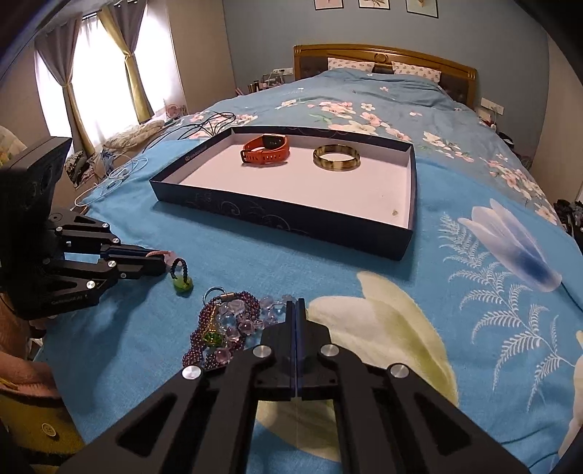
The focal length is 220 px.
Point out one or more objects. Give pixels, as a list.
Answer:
- metal key ring [215,292]
- dark purple bead strand [196,338]

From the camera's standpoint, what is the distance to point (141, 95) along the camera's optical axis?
1523mm

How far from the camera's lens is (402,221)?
0.187 m

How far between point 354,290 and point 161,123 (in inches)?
100.49

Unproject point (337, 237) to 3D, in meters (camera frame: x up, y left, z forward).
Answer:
(0.012, -0.034, 0.170)

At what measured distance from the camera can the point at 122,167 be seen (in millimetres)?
388

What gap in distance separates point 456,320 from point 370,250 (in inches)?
3.36

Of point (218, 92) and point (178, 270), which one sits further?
point (218, 92)

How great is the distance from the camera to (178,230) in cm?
20.9

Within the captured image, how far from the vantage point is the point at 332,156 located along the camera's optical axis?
281mm

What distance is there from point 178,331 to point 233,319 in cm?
4.5

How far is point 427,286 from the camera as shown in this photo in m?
0.142

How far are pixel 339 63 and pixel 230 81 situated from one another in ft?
4.920

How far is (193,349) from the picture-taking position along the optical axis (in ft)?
0.415

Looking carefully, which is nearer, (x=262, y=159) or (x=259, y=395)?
(x=259, y=395)

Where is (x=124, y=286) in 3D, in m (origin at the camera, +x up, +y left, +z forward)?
(-0.031, 0.159, 0.166)

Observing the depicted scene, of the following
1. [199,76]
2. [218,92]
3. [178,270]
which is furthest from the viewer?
[218,92]

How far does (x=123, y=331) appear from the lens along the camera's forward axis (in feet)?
0.442
